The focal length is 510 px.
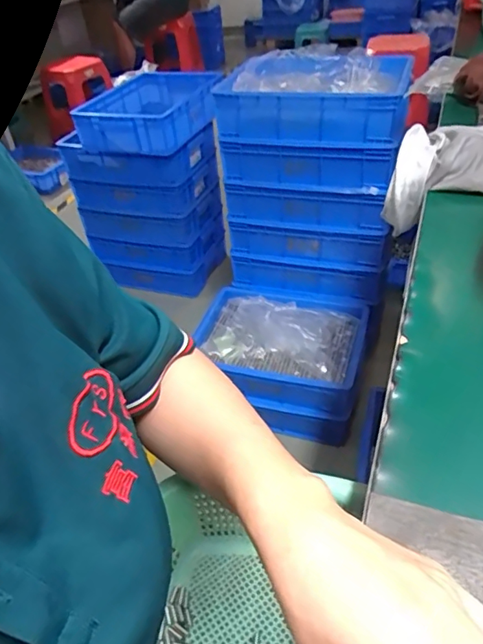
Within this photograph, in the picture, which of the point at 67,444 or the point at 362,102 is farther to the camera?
the point at 362,102

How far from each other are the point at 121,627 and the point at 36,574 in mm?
52

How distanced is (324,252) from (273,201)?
17.4 cm

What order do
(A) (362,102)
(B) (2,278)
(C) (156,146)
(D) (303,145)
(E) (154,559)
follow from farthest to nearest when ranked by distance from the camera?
(C) (156,146) > (D) (303,145) > (A) (362,102) > (E) (154,559) > (B) (2,278)

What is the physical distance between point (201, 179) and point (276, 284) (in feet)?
1.37

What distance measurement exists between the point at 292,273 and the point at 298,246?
7.6 cm

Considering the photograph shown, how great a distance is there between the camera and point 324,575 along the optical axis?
0.713ft

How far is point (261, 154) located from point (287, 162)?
5.7 cm

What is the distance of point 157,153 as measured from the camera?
1265 mm

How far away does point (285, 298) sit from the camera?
128.5 cm

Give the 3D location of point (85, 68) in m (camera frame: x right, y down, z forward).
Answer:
(-0.694, -1.124, 2.250)

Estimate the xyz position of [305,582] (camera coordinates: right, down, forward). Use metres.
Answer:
(0.027, 0.112, 0.218)

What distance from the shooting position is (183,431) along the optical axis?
31.8 cm

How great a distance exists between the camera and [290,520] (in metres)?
0.24

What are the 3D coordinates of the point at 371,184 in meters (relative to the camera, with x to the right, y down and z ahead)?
(0.269, -0.282, 1.046)

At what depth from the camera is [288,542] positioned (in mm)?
232

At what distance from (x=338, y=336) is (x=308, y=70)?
1.972ft

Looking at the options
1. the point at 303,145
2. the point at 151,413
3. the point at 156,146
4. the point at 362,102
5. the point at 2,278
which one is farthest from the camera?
the point at 156,146

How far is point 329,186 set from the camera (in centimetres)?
108.8

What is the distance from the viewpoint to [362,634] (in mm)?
197

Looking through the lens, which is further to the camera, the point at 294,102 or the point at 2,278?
the point at 294,102

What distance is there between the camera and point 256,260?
127.6 centimetres
